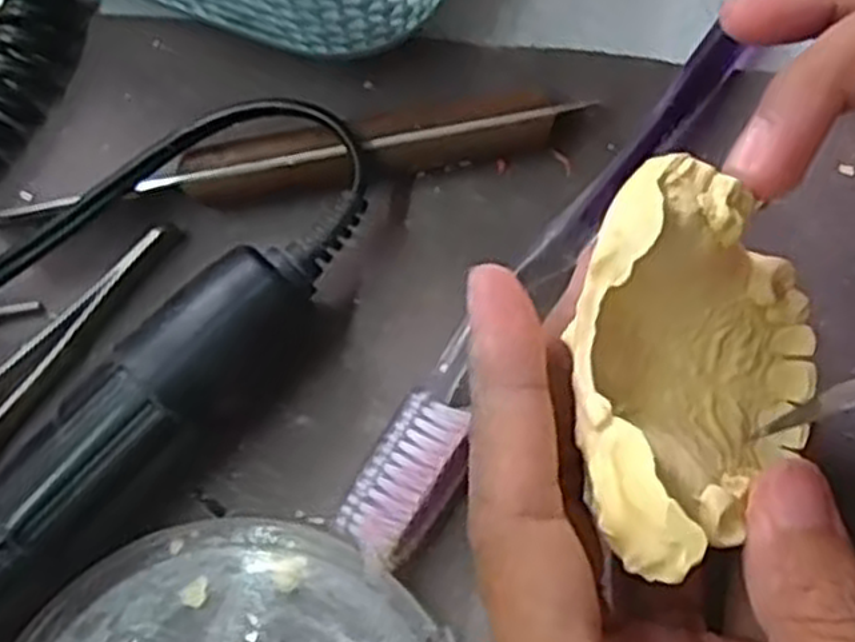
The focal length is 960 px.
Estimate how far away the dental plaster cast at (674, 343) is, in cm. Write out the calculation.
Endpoints: (650, 158), (701, 563)
Physical size ≈ 7.1 cm
Apparent size = √((701 − 650)² + (563 − 158)²) = 408 px
Depth = focal length × physical size ÷ apparent size = 960 × 7.1 ÷ 408 = 16.7 cm
